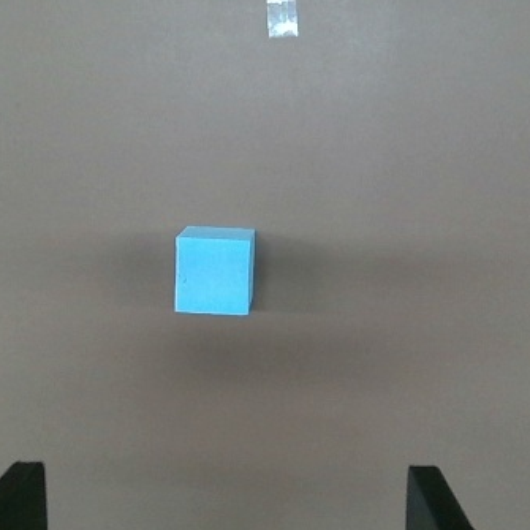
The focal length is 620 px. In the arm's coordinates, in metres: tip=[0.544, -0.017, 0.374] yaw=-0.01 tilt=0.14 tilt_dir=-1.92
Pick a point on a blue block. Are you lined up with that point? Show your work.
Blue block: at (215, 258)
Going straight down, the gripper lands at: (275, 223)
Offset right in the picture ~ -0.045 m
Offset up in the picture ~ -0.016 m
Picture right, in the arm's axes = (cos(yaw), sin(yaw)) = (cos(-0.01), sin(-0.01)) = (1.000, -0.010)
Picture up, in the arm's axes = (-sin(yaw), cos(yaw)) = (0.010, 1.000)
Move = offset right * picture right + offset up * picture up = -0.045 * (1.000, -0.010) + (-0.016) * (0.010, 1.000) = (-0.045, -0.016) m
Target = tip + move = (0.544, -0.017) + (-0.045, -0.016) = (0.499, -0.033) m
Length of the move = sqrt((-0.045)**2 + (-0.016)**2) = 0.048 m
Lined up (within 0.02 m)? 0.048 >= 0.02, so no
